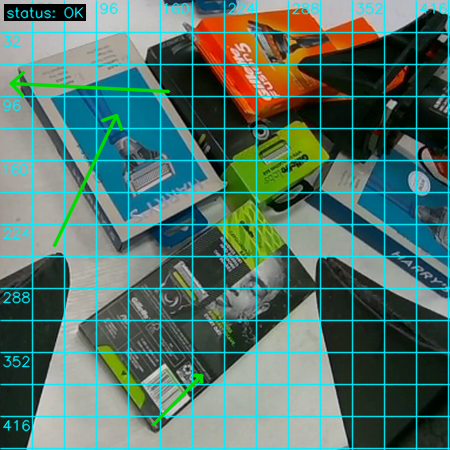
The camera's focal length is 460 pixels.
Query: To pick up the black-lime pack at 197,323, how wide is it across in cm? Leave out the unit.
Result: 9.5
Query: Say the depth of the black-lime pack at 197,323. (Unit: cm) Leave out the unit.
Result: 36.2
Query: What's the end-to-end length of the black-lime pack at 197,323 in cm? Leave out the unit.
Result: 17.7
